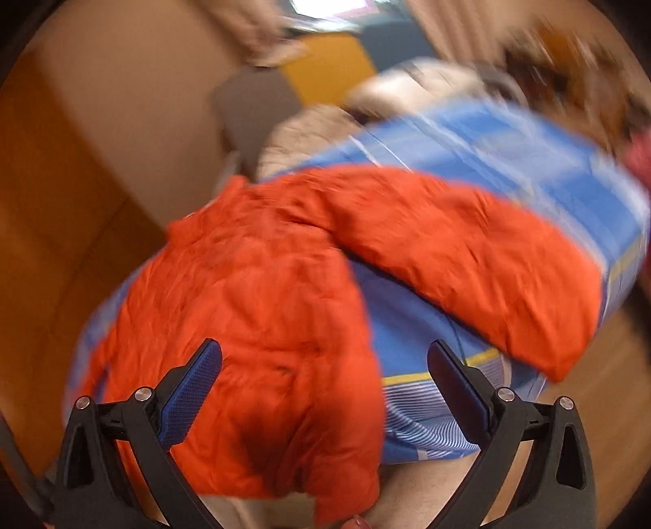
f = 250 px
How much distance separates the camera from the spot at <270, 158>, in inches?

33.2 inches.

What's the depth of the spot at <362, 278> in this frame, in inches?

9.8 inches.

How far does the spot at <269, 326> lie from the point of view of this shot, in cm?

21.6 centimeters.

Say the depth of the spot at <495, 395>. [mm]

60 millimeters.

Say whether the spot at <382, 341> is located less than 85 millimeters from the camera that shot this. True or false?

False.

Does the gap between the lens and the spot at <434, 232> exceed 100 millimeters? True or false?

True.

